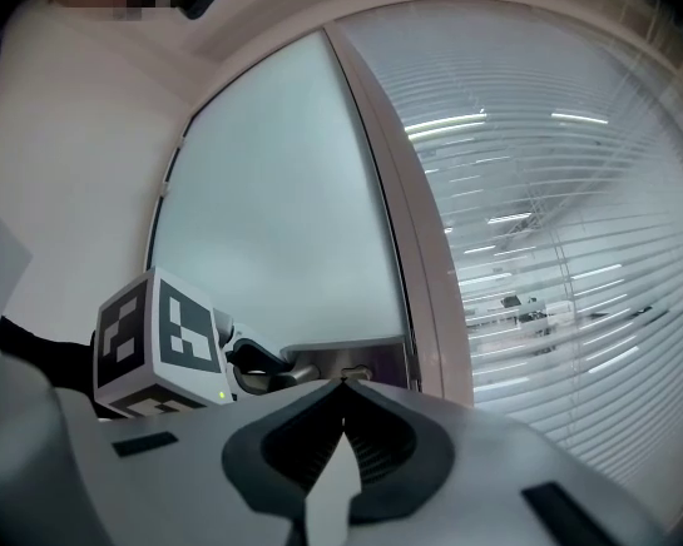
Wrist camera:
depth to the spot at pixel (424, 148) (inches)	9
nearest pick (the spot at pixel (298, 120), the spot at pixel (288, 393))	spot at pixel (288, 393)
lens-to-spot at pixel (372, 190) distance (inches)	11
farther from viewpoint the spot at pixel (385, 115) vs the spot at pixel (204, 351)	spot at pixel (385, 115)
